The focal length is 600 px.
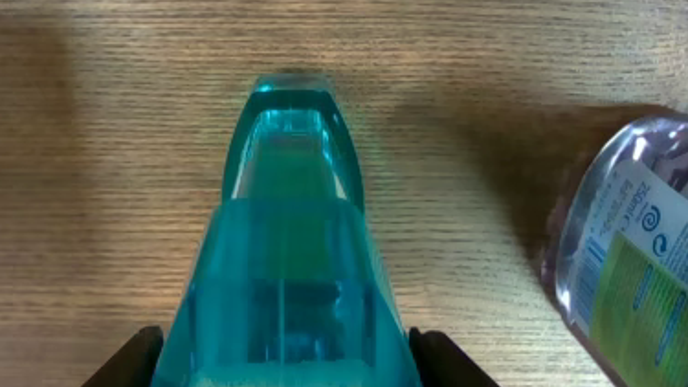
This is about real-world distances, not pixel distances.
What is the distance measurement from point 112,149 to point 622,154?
16.1 centimetres

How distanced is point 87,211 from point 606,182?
16.7 cm

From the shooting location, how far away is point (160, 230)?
201 millimetres

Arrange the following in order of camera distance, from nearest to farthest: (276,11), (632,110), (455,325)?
(276,11) → (632,110) → (455,325)

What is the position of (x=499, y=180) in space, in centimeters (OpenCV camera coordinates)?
(5.2, -0.5, 20.4)

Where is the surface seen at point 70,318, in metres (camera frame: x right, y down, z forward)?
(-0.098, 0.045, 0.211)

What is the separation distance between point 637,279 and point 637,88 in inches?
2.56

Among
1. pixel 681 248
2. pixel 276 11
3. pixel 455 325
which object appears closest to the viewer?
pixel 681 248

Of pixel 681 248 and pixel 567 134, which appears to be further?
pixel 567 134

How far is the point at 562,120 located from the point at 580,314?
0.062m

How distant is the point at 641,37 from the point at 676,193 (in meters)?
0.056

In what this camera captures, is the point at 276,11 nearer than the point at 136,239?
Yes

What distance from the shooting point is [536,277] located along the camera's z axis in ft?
0.722

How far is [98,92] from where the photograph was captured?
0.181m

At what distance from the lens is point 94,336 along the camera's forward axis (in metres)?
0.214

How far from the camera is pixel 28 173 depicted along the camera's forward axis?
18.9 centimetres

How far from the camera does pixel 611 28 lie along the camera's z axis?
187 millimetres

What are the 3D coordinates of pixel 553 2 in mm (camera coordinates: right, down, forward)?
(64, -59, 183)

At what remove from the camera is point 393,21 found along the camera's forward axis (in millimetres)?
181

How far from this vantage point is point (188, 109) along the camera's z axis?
0.608 ft

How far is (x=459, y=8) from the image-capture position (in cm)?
18.1

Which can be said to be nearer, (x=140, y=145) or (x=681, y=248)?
(x=681, y=248)

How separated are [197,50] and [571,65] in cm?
11.8
